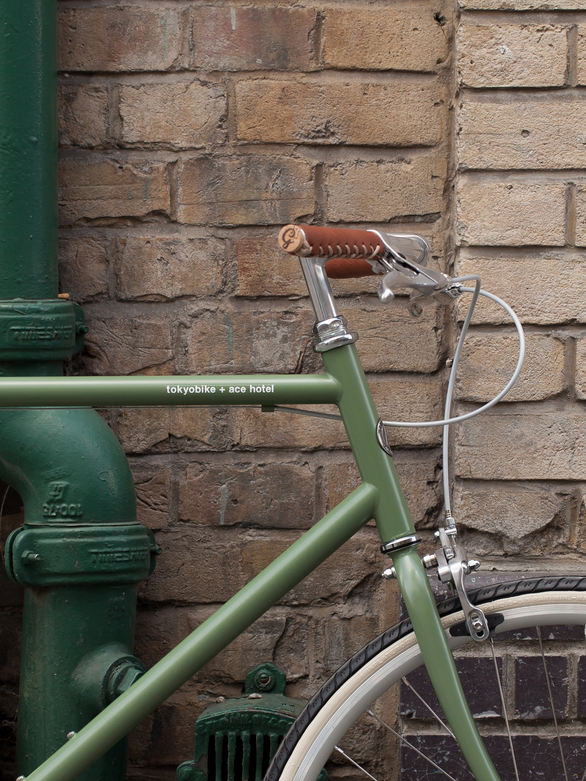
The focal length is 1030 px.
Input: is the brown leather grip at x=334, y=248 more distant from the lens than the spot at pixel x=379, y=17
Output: no
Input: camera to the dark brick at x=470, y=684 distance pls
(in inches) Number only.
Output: 47
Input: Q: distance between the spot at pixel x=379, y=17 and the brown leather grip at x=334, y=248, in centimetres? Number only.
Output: 50
